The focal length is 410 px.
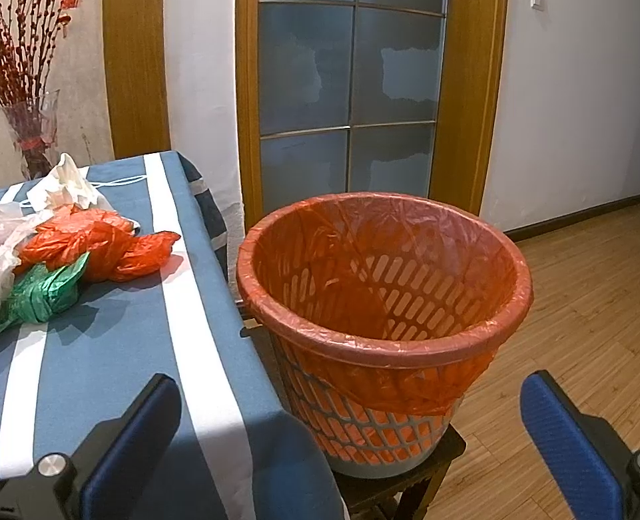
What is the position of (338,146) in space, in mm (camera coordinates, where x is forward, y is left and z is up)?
(1613, -71, 458)

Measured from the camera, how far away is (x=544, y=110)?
1620 mm

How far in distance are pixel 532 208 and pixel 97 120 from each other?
1957 millimetres

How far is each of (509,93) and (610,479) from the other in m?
1.772

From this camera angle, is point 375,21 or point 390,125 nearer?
point 375,21

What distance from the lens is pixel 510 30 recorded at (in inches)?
52.35

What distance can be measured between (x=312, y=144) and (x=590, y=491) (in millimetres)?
1582

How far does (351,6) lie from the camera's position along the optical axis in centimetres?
133.0

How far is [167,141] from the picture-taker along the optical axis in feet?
3.371

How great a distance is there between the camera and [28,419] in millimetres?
192

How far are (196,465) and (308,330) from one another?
0.125 metres

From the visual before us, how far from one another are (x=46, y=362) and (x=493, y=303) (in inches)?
16.21

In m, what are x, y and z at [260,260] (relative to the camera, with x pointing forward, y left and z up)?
(0.399, 0.059, 0.000)

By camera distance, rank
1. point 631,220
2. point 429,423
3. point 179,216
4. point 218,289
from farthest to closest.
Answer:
point 631,220 > point 179,216 > point 429,423 > point 218,289

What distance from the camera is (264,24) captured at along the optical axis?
4.102 ft

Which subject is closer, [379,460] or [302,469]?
[302,469]

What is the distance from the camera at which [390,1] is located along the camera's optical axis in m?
1.373

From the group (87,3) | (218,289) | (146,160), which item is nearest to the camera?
(218,289)

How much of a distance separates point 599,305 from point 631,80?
1.564 meters

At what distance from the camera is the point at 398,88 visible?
1587 millimetres

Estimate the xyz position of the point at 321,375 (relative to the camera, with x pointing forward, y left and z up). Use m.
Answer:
(0.315, -0.001, -0.091)

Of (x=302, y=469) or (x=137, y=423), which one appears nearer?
(x=137, y=423)

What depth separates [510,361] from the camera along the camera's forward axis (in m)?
1.227
